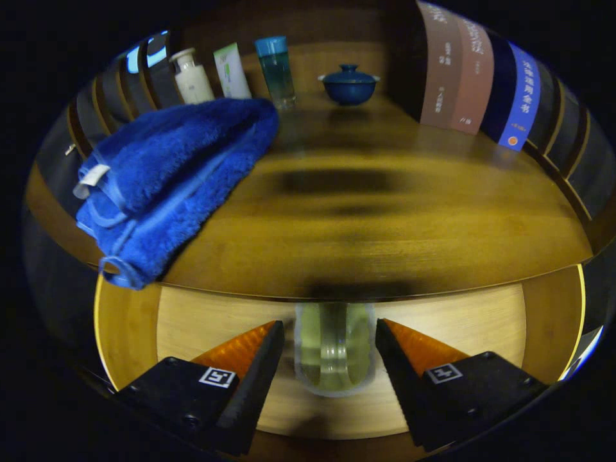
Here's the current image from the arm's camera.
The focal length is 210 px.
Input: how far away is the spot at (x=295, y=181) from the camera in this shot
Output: 14.0 centimetres.
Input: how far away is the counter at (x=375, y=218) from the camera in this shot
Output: 11.4 centimetres.
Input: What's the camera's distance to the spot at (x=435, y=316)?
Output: 9.9 centimetres.
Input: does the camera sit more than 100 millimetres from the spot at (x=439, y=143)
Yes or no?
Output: Yes.
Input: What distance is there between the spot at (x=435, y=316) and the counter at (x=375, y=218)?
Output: 7.8 centimetres.
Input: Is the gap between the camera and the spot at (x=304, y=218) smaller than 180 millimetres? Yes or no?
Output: Yes.
